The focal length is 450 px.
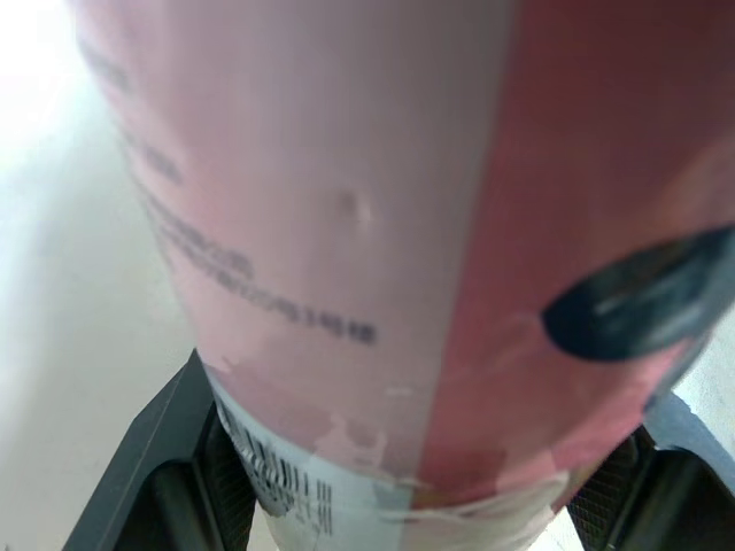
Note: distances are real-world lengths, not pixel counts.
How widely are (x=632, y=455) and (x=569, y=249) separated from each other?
3.8 centimetres

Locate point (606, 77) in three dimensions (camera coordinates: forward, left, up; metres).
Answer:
(0.039, -0.021, 0.017)

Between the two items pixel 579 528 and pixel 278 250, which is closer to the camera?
pixel 278 250

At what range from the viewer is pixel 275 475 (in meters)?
0.061

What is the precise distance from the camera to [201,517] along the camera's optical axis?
65mm

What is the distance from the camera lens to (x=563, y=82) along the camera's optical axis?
0.038 meters

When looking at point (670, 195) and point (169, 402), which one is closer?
point (670, 195)

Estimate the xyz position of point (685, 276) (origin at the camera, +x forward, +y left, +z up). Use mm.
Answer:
(79, -56, 0)

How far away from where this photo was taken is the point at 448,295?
0.146 ft

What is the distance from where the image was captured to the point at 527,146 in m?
0.040

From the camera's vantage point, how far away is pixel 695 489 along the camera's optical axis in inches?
2.37

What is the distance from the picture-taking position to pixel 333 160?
0.135 ft

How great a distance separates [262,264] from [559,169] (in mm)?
31

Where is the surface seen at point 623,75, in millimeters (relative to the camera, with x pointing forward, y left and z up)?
(39, -22, 18)

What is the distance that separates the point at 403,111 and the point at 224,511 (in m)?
0.064

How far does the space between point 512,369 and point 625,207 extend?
20 millimetres

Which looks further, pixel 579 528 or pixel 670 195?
pixel 579 528

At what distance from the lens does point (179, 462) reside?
6.0 cm

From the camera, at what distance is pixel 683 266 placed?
2.80 inches

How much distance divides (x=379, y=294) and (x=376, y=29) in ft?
0.078

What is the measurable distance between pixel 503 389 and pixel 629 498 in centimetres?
3.3
